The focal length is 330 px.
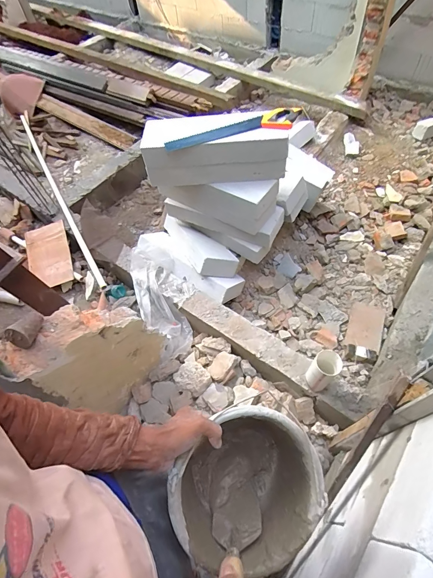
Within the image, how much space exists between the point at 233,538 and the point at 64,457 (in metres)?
0.322

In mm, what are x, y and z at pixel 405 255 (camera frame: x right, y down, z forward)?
(1158, -209, 1983)

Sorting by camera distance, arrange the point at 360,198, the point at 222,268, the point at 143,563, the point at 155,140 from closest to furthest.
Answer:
1. the point at 143,563
2. the point at 155,140
3. the point at 222,268
4. the point at 360,198

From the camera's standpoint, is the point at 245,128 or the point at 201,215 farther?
the point at 201,215

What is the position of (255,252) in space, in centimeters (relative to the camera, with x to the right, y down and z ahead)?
(20.2, -19.0, 168.4)

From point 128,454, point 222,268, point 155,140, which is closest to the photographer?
point 128,454

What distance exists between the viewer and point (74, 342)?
97.0 centimetres

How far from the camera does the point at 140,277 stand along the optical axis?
1.809 meters

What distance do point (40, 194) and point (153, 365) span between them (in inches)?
62.07

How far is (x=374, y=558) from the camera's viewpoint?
0.515m

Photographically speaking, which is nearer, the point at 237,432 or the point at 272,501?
the point at 272,501

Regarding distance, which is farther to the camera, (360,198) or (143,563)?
(360,198)

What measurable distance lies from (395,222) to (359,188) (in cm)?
39.3

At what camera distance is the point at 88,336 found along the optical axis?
3.321 feet

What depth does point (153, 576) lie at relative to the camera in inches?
14.94

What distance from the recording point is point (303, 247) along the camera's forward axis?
6.724 feet

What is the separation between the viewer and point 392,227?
6.647ft

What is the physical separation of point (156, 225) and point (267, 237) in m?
0.898

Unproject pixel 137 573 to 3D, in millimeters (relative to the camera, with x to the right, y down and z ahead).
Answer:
(-84, 303, 353)

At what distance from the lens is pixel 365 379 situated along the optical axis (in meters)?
1.567

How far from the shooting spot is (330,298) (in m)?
1.806

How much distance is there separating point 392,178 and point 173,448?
2479 mm

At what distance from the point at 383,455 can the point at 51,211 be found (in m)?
2.213
